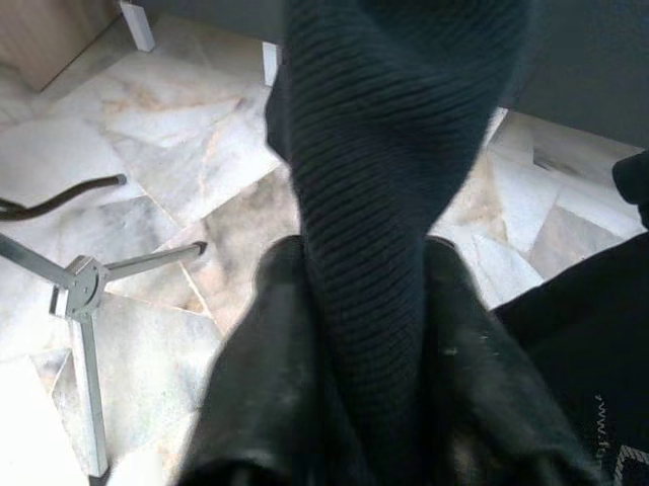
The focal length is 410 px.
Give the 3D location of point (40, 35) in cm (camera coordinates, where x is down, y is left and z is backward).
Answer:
(-48.4, 65.6, -93.2)

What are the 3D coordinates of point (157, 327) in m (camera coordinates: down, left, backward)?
(0.153, 0.311, -0.755)

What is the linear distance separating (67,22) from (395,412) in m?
1.250

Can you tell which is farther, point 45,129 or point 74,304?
point 45,129

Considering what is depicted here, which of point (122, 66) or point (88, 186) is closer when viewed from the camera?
point (88, 186)

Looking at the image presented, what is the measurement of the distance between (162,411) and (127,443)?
69 millimetres

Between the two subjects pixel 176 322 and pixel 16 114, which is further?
pixel 16 114

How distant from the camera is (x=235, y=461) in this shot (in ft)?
0.200

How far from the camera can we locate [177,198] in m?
0.886

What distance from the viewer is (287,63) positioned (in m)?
0.063

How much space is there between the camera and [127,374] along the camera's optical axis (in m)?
0.713

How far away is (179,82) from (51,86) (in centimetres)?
30.7

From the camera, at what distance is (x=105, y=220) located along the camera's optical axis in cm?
84.9

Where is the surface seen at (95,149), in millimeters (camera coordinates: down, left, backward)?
(-220, 523, -924)

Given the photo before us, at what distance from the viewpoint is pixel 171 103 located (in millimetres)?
1000

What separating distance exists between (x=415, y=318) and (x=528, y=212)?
995 millimetres

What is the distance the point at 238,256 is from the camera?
0.832 meters

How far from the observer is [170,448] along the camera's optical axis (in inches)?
26.01

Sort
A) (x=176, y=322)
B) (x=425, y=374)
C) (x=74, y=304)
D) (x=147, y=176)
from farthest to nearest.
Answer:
(x=147, y=176) > (x=176, y=322) > (x=74, y=304) > (x=425, y=374)

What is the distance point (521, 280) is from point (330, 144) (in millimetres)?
904

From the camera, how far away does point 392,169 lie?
0.060m

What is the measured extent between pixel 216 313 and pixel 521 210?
0.715 meters

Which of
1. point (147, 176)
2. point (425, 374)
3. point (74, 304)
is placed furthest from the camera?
point (147, 176)
